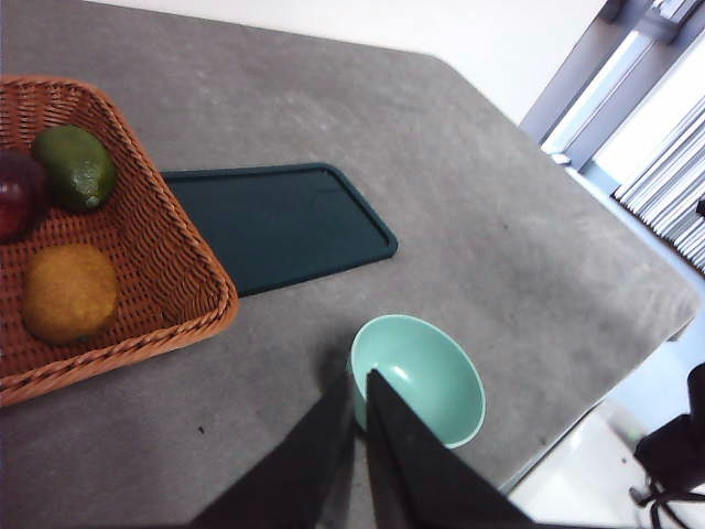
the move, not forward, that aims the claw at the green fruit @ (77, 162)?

22.2cm left, 0.9cm up

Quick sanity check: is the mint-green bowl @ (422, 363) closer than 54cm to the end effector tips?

Yes

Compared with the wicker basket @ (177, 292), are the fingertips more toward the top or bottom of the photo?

Bottom

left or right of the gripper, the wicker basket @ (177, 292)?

Left

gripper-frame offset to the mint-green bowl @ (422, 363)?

5.5cm right, 17.1cm down, 28.8cm forward

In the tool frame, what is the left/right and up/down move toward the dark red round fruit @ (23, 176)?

23.8cm left, 0.6cm up

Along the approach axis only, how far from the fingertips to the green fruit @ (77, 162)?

About 29.1cm

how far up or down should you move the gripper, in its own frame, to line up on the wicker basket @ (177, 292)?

8.4cm down

